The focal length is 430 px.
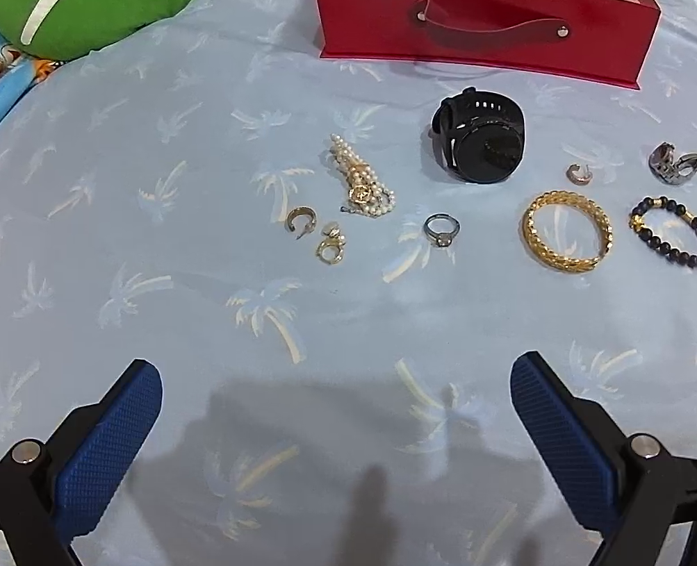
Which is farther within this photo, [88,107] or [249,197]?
[88,107]

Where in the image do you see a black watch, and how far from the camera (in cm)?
[481, 144], 24.1 cm

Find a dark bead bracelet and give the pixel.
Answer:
(673, 230)

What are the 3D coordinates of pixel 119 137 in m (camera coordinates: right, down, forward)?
(-0.202, -0.124, 0.324)

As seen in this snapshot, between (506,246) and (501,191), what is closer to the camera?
(506,246)

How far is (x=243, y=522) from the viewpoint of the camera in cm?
16.4

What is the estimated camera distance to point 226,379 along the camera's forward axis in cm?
20.2

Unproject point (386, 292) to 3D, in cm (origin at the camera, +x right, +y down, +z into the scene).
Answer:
(2.0, 0.5, 22.3)

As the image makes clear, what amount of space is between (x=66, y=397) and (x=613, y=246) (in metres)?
0.333

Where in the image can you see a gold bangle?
(568,234)

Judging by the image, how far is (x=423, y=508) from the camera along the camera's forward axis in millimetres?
163

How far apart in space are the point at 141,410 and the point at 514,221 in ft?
0.728

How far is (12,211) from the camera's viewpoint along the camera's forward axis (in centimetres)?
28.5

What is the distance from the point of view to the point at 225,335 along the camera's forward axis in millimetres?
216

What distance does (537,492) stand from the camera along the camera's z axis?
16.0 centimetres

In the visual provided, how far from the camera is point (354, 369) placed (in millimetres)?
201

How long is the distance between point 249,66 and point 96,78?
0.688 feet

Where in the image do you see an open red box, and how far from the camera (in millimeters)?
[481,19], 307 millimeters

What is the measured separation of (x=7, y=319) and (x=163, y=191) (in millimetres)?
150

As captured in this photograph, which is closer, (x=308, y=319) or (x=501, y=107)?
(x=308, y=319)

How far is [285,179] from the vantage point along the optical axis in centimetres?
27.5

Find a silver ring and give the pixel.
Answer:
(443, 228)
